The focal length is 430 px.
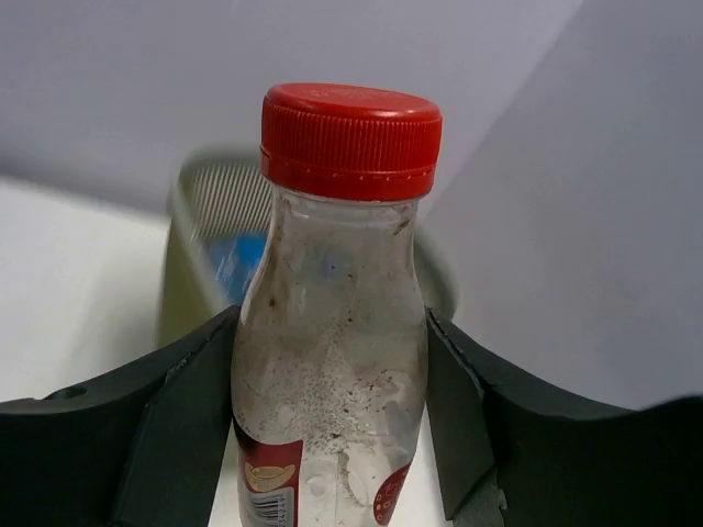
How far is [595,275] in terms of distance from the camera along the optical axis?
468 millimetres

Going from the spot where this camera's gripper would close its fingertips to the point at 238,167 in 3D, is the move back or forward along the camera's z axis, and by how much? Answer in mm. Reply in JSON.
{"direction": "forward", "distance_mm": 287}

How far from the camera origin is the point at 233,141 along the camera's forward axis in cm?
64.6

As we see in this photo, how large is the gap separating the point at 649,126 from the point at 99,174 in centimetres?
73.8

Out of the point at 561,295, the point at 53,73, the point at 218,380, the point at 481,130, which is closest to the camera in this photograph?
the point at 218,380

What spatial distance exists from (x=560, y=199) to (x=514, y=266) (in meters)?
0.10

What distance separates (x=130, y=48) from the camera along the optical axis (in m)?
0.54

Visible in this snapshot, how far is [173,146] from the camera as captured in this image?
2.100ft

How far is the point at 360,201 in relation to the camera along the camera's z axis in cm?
8.9

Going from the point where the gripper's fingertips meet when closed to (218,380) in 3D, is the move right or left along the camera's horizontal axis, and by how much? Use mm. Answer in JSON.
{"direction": "left", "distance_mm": 30}

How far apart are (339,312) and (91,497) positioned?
0.190ft

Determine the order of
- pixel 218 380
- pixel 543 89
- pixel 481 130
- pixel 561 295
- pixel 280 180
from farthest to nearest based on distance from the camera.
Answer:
pixel 481 130 → pixel 543 89 → pixel 561 295 → pixel 218 380 → pixel 280 180

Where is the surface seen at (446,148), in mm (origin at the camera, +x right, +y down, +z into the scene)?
(153, -197, 696)

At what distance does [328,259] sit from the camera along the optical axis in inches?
3.87

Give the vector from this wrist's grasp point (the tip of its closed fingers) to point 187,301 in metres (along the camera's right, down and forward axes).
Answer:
(-0.121, 0.008, 0.183)

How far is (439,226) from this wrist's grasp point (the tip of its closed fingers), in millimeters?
650

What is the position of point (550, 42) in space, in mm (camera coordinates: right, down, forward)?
(278, -318, 594)

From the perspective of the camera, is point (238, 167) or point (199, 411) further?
point (238, 167)

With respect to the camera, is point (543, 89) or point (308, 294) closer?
point (308, 294)

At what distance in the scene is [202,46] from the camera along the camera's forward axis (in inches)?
21.60

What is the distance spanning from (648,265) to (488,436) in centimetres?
43.4

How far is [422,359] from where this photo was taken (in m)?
0.12

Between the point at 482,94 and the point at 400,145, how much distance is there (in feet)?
2.06

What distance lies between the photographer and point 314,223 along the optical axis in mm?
95

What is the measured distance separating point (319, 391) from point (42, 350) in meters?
0.55

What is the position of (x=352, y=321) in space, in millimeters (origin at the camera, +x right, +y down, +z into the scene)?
(0, 12, 103)

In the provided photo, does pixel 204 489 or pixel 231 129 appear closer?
pixel 204 489
